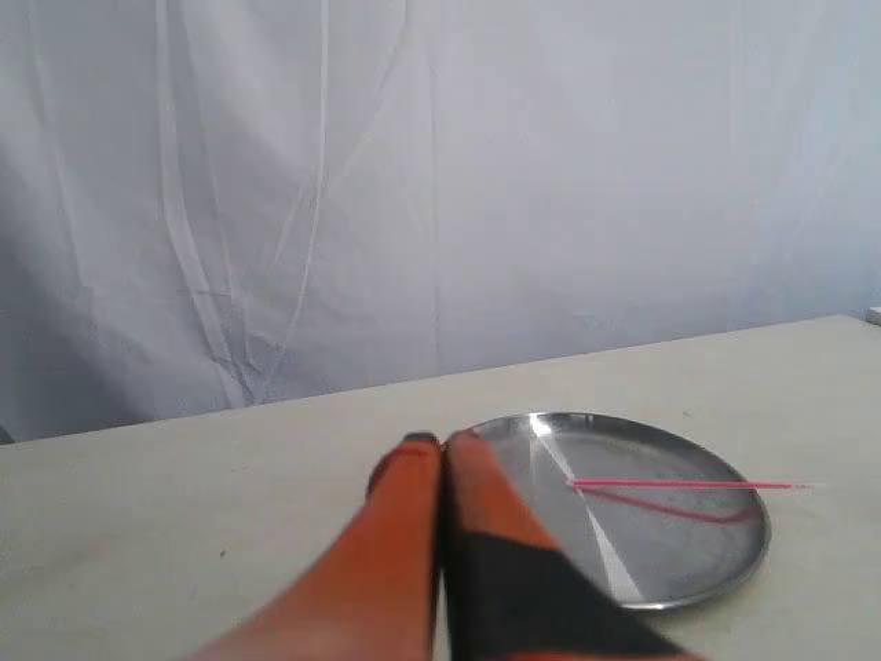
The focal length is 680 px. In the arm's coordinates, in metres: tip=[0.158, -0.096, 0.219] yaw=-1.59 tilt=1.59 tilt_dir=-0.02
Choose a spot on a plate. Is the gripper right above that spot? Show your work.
Plate: pixel (647, 570)
Going straight down, the gripper lands: below the picture
Gap right in the picture ≈ 0.145 m
Gap up in the picture ≈ 0.271 m
Picture right, in the arm's axes = (cos(yaw), sin(yaw)) = (cos(-1.59), sin(-1.59)) = (-0.019, -1.000)
Picture up, in the arm's axes = (-sin(yaw), cos(yaw)) = (1.000, -0.019)
Move = gap right * picture right + gap up * picture up = 0.145 * (-0.019, -1.000) + 0.271 * (1.000, -0.019) = (0.268, -0.150) m
New position = tip + move = (0.158, -0.096) + (0.268, -0.150) = (0.426, -0.246) m
Distance to move = sqrt(0.268^2 + (-0.150)^2) = 0.307 m
Lined up (within 0.02 m)? 0.307 >= 0.02, so no
